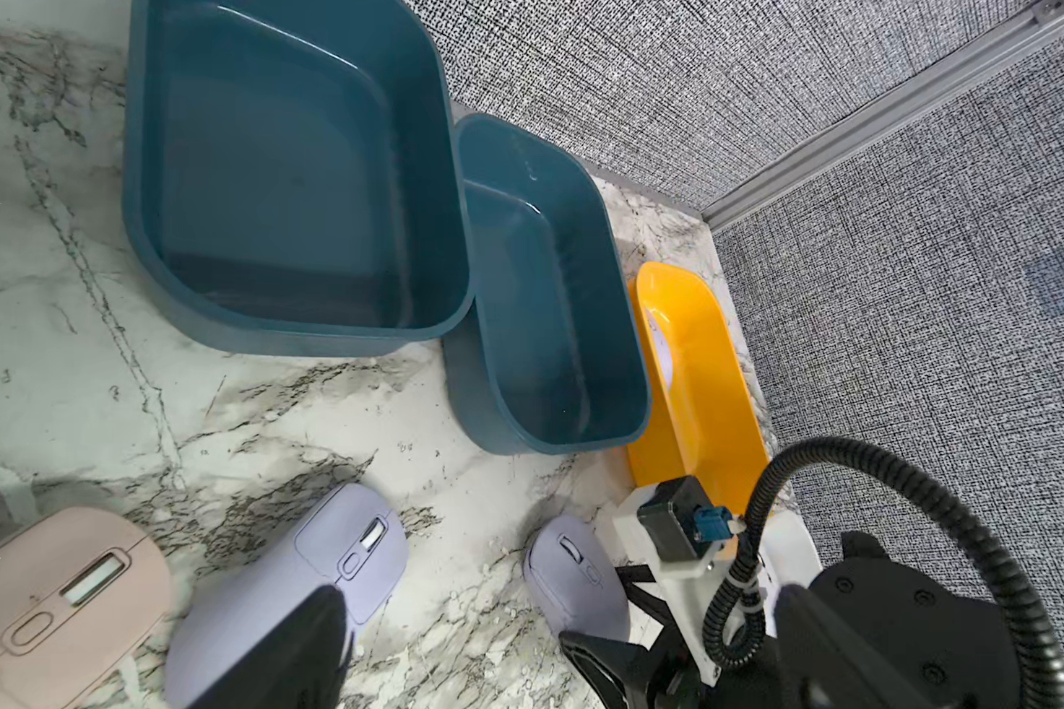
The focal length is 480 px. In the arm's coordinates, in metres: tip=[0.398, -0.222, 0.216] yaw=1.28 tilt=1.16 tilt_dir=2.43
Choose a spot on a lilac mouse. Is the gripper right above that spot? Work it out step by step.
Lilac mouse: pixel (345, 546)
Where the gripper would land: (249, 622)
Offset right in the image ≈ 0.025 m
Offset up in the image ≈ 0.029 m
Image right, in the arm's axes = (cos(yaw), sin(yaw)) = (cos(1.28), sin(1.28)) = (0.287, 0.958)
Image up, in the arm's axes = (-sin(yaw), cos(yaw)) = (-0.958, 0.287)
Move = offset right · image right + offset up · image up = 0.025 · (0.287, 0.958) + 0.029 · (-0.958, 0.287) = (-0.021, 0.032) m
New position = tip + move = (0.398, -0.222) + (-0.021, 0.032) = (0.377, -0.190) m
Length of the move = √((-0.021)² + 0.032²) = 0.038 m
Lined up (within 0.02 m)? 0.038 ≥ 0.02, so no
